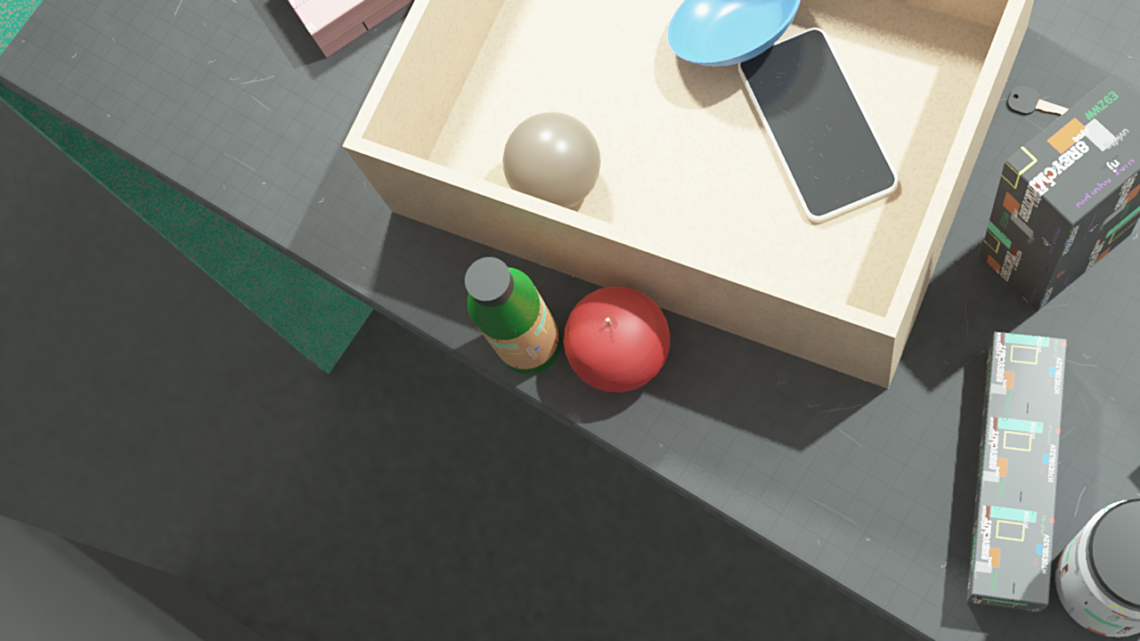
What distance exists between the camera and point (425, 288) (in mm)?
1099

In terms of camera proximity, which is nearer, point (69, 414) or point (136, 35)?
point (136, 35)

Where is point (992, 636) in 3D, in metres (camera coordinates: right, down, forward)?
(0.277, 0.208, 0.950)

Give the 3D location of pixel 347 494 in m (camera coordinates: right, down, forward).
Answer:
(-0.309, 0.242, 2.012)

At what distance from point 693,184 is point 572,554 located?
948mm

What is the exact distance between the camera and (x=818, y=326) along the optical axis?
945mm

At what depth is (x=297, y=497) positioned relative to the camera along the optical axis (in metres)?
2.024

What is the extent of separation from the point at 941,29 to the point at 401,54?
0.405m

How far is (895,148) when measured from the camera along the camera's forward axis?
1066mm

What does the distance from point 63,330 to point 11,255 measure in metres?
0.163

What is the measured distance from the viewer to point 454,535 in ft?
6.456

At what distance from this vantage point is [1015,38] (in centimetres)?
100.2

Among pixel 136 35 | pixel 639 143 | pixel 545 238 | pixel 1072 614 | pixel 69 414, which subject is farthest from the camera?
pixel 69 414

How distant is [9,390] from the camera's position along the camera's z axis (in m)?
2.154

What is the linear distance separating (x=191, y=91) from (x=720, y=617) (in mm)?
1025

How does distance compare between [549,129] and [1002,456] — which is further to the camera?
[549,129]

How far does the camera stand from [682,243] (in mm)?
1071
